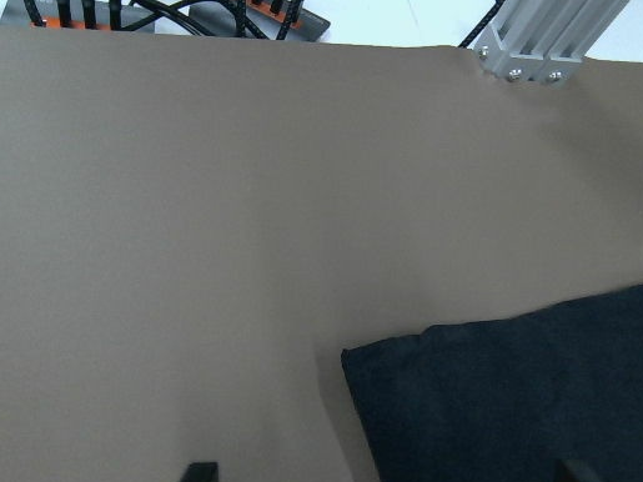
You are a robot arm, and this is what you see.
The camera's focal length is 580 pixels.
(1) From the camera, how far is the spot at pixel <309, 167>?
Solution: 0.336 metres
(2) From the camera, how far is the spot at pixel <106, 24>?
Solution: 0.404 metres
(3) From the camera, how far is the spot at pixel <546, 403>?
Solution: 0.285 metres
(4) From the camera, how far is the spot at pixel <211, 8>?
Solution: 0.437 metres
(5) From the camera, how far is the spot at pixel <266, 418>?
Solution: 0.249 metres
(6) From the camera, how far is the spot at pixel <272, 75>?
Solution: 0.366 metres
